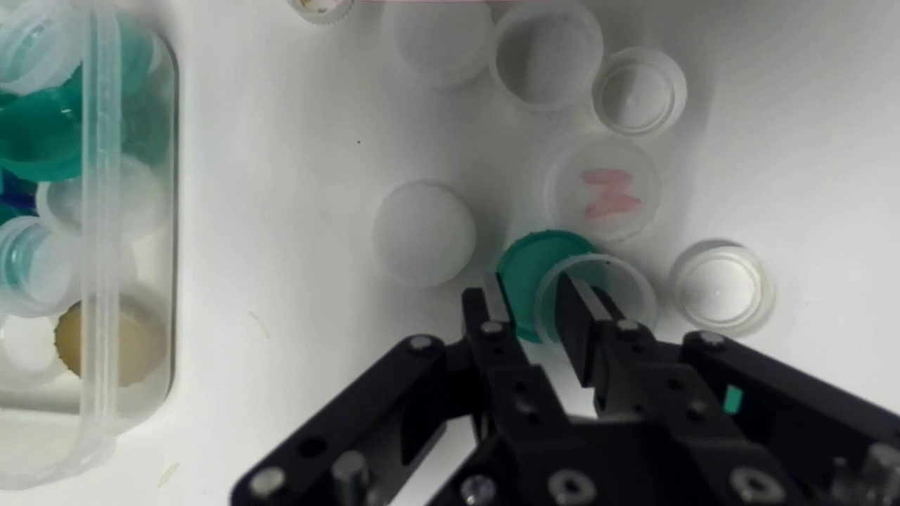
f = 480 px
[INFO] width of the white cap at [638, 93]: 3.3 centimeters
